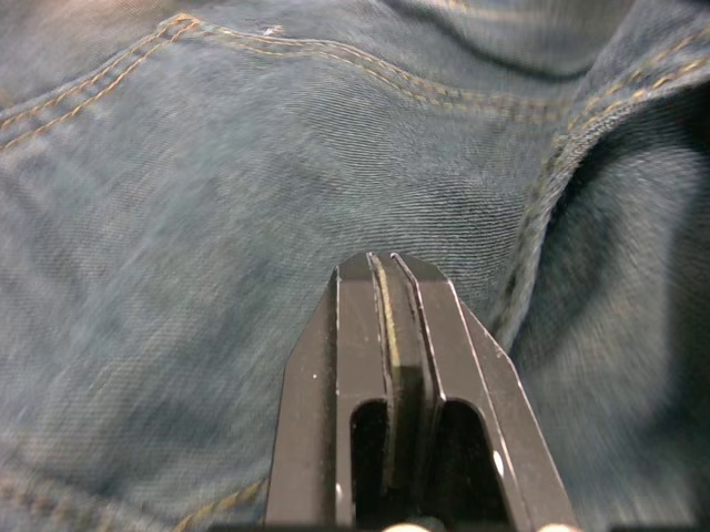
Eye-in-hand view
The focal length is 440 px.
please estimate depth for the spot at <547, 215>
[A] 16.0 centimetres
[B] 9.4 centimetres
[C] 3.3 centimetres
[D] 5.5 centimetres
[B] 9.4 centimetres

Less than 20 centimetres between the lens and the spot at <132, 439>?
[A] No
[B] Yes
[B] Yes

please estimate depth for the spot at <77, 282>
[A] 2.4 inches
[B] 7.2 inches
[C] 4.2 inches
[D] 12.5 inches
[C] 4.2 inches

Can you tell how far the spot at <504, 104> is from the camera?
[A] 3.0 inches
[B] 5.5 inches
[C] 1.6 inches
[B] 5.5 inches

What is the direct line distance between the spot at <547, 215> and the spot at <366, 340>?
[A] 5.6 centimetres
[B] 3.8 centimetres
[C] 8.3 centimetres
[A] 5.6 centimetres

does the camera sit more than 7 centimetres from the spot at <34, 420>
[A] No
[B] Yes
[B] Yes

